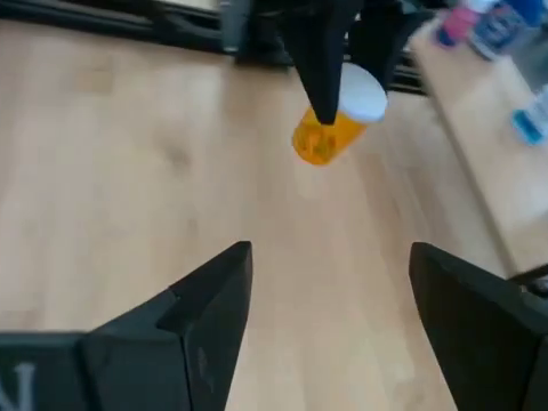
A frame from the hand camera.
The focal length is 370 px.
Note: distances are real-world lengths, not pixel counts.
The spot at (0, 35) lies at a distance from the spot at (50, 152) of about 18.4 centimeters.
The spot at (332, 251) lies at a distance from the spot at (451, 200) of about 24.7 centimeters.
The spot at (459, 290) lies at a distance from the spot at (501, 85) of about 54.8 centimeters.
